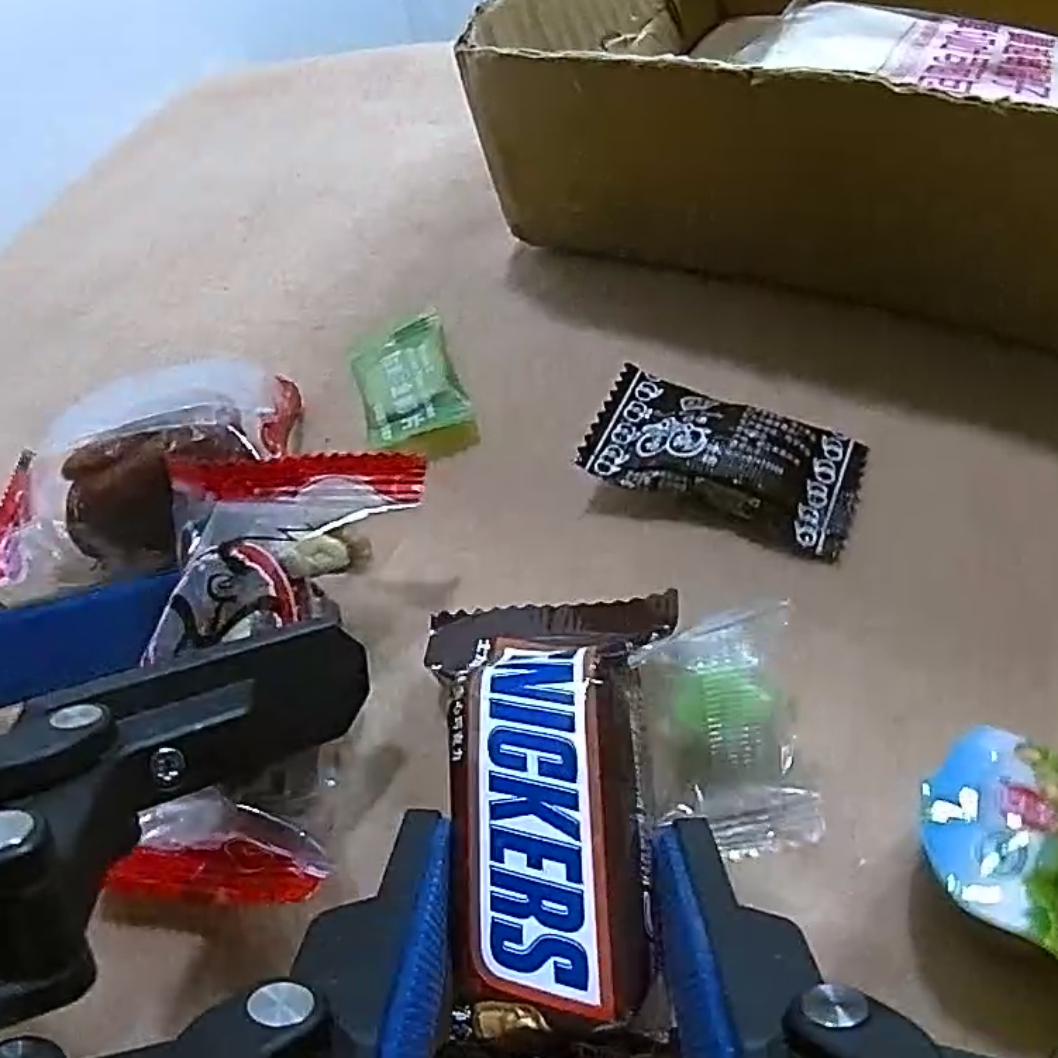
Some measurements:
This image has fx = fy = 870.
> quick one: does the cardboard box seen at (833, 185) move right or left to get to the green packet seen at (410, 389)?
left
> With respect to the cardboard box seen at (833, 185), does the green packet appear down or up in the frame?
down
